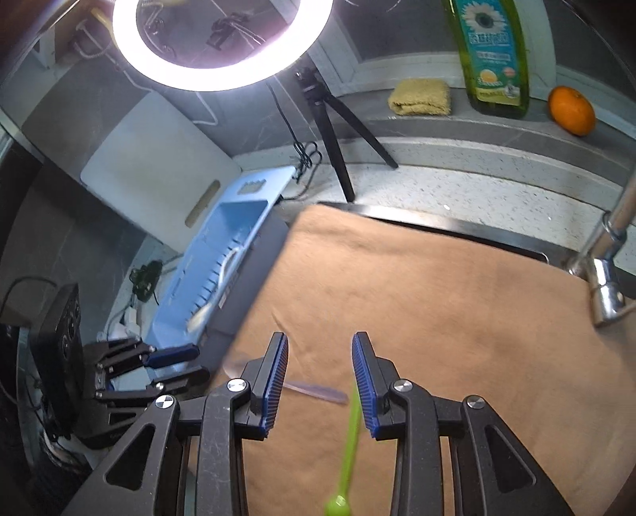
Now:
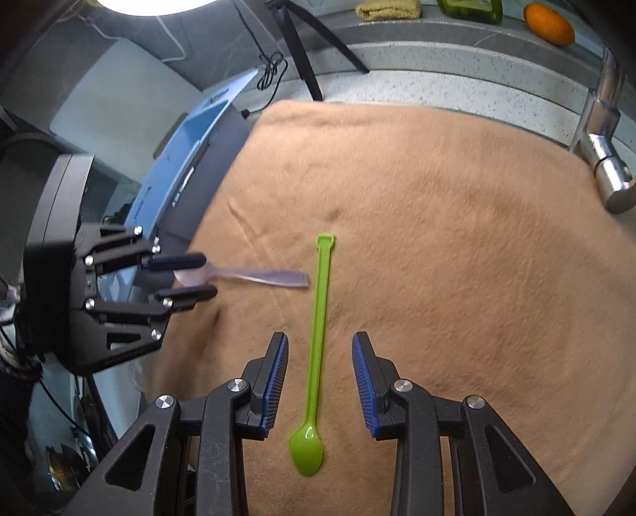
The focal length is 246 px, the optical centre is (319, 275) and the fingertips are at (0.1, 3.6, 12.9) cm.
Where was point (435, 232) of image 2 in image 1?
[447, 369]
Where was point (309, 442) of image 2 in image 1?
[340, 507]
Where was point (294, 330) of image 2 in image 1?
[334, 433]
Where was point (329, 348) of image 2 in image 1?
[360, 447]
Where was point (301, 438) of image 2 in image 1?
[335, 504]
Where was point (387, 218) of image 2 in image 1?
[410, 356]
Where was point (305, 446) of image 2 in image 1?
[337, 509]
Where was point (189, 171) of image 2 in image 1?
[234, 276]
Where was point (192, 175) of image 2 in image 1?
[237, 280]
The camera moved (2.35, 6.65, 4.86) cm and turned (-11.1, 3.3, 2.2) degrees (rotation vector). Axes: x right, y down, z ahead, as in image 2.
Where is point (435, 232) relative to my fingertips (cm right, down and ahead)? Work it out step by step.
Match in image 1: (447, 369)
Lens distortion: too large to triangulate
Estimated depth ≈ 14.3 cm
Right of the camera ≈ 7.4 cm
Down from the camera ≈ -2.8 cm
From the fingertips = (right, down, depth) − fingertips = (7.4, -2.8, 14.3) − (0.1, 3.6, 12.9) = (7.3, -6.4, 1.4) cm
Between the fingers? no
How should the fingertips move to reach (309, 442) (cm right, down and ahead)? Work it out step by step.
Match in image 1: (340, 507)
Lens distortion: too large to triangulate
Estimated depth ≈ 13.4 cm
Right of the camera ≈ -0.7 cm
Down from the camera ≈ 10.9 cm
From the fingertips = (right, down, depth) − fingertips = (-0.7, 10.9, 13.4) − (0.1, 3.6, 12.9) = (-0.8, 7.3, 0.5) cm
Between the fingers? no
